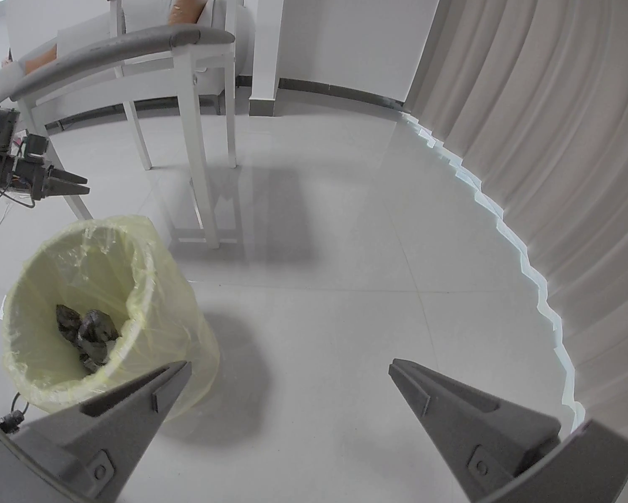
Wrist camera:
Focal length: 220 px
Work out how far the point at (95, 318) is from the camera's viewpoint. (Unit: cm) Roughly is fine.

About 20 centimeters

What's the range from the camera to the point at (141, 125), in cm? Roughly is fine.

About 87 centimeters

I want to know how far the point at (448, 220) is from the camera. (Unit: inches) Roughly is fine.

About 31 inches

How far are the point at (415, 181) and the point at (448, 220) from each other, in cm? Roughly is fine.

About 24 centimeters

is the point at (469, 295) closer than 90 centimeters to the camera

Yes

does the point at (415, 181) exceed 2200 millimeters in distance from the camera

No

